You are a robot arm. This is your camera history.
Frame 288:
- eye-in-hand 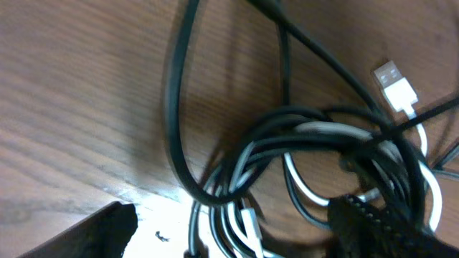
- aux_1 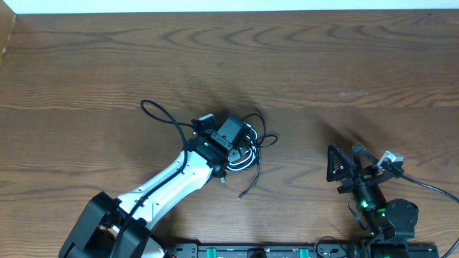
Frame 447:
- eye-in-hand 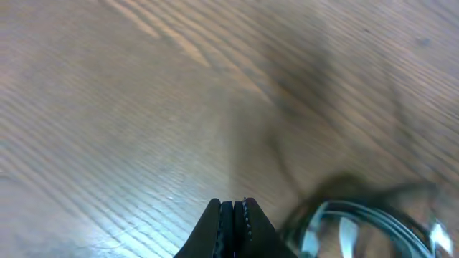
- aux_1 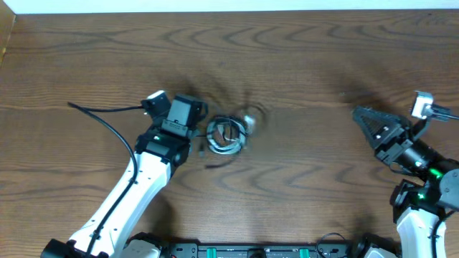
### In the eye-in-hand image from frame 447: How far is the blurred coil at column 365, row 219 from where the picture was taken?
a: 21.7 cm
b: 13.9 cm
a

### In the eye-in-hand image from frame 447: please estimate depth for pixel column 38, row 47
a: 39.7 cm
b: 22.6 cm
b

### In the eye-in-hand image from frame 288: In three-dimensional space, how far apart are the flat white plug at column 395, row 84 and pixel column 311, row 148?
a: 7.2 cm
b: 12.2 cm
a

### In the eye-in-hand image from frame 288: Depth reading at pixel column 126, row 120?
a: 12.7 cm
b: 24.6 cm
a

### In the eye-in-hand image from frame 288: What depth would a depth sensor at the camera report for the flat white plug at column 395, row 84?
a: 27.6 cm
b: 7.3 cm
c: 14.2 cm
c

